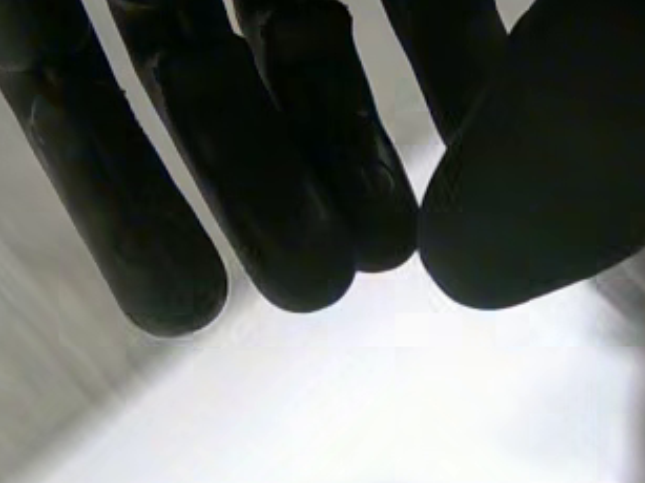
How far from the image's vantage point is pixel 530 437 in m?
0.298

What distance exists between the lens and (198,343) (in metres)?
0.597

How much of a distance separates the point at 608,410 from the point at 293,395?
0.645 ft

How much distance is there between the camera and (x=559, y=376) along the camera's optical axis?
1.044ft

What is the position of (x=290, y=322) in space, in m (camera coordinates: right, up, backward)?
(-0.020, -0.053, -0.537)

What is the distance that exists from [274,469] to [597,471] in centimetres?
17.1

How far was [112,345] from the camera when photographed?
57.9cm

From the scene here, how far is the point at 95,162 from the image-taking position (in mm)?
125

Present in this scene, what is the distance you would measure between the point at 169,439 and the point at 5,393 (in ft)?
0.431

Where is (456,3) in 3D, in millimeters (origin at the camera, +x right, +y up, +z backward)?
(25, 44, -155)

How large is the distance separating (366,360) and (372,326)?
0.035 metres

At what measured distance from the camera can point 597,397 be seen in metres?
0.294

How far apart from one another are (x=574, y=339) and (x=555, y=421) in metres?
0.049

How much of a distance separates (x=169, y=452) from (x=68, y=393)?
12.9 cm

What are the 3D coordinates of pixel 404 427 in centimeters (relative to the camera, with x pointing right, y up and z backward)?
(3.6, -8.1, -35.2)

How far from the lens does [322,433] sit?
38.9 cm

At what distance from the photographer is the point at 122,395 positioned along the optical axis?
1.902 feet

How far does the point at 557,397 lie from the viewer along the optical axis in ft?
1.009
